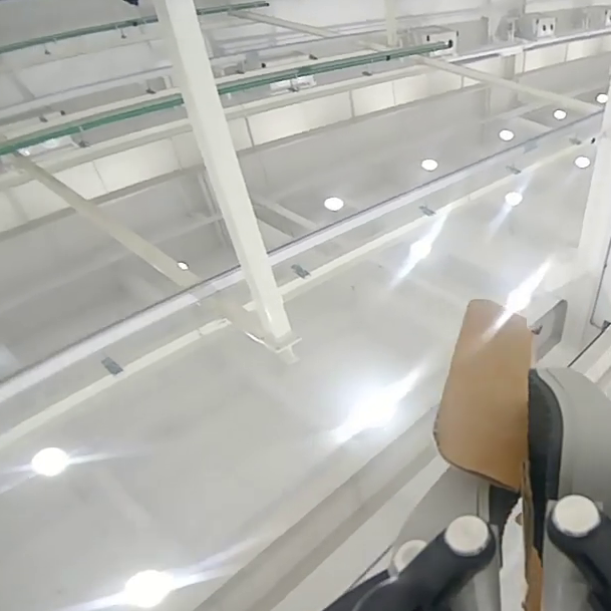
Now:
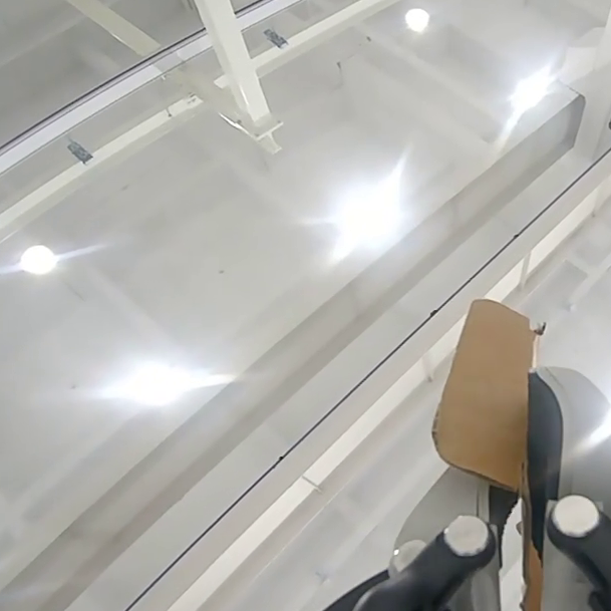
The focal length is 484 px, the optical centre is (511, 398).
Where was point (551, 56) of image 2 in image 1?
[534, 271]
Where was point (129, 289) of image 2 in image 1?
[141, 487]
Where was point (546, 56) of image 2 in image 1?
[530, 271]
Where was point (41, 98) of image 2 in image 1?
[86, 318]
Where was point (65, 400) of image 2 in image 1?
[57, 603]
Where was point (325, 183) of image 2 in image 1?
[336, 384]
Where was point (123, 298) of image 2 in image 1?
[133, 496]
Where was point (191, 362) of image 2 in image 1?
[191, 560]
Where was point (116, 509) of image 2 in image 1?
out of view
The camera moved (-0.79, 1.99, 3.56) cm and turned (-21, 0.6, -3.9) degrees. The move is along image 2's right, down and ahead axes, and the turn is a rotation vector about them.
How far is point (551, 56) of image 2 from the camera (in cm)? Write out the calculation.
In image 1: (534, 271)
Lens distortion: too large to triangulate
Depth ≈ 437.5 cm
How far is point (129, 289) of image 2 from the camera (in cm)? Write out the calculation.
In image 1: (141, 487)
Lens distortion: too large to triangulate
Depth ≈ 372.7 cm
